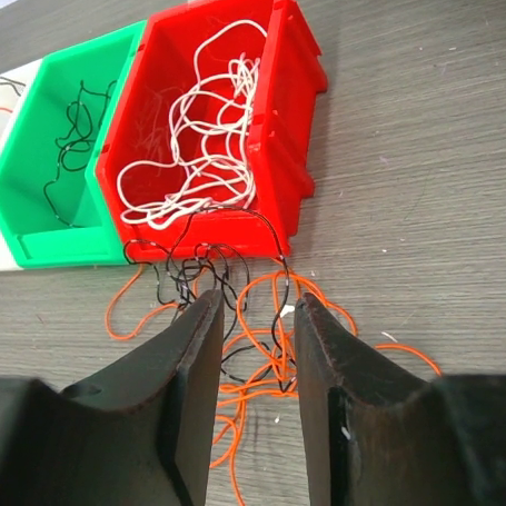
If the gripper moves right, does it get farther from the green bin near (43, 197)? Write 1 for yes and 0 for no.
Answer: 1
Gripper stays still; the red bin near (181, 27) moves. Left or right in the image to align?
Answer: Right
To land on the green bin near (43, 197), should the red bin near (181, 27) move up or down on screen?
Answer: Down
